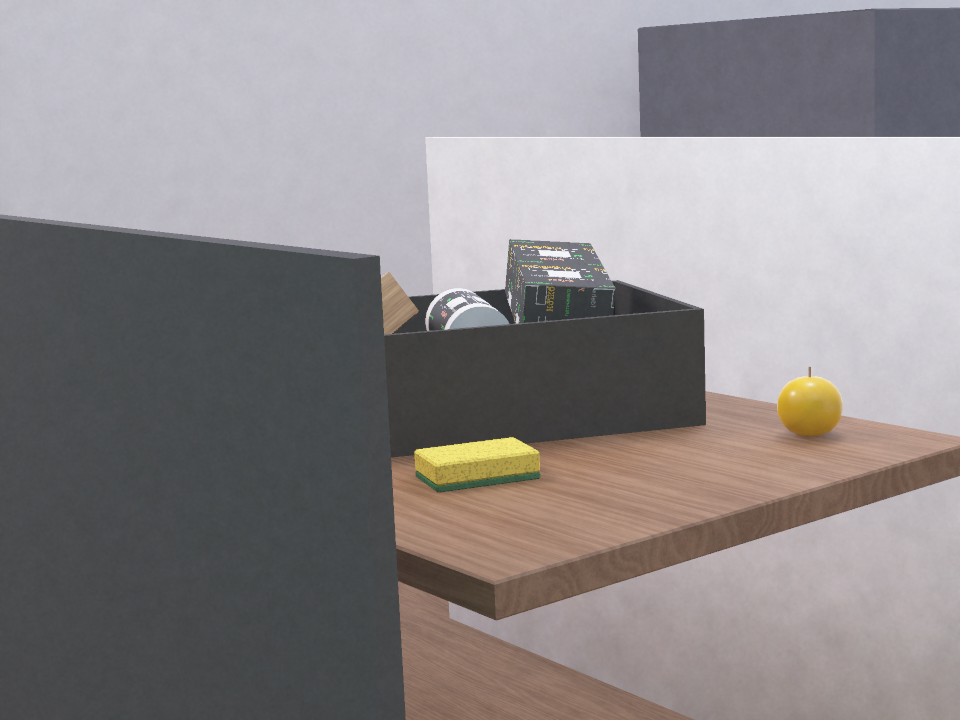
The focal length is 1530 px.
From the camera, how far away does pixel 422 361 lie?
1.48 metres

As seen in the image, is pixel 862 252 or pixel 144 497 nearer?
pixel 144 497

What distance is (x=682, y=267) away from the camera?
7.271 feet

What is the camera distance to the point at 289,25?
4.65 m

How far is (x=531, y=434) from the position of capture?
1517mm

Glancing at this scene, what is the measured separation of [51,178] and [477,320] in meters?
3.60

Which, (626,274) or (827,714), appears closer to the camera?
(827,714)

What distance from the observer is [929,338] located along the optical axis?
1893mm

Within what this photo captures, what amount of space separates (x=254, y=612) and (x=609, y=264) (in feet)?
4.19

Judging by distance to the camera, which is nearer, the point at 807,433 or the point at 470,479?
the point at 470,479

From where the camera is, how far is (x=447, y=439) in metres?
1.50

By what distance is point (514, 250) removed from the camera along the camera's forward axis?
65.40 inches

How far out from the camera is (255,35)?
4.67 m

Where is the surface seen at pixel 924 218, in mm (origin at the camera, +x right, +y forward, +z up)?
(545, 1873, 173)

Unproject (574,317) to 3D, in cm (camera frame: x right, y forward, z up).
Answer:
(9.7, 156.1, 4.3)

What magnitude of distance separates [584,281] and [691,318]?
0.382 feet

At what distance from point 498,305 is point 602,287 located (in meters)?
0.22
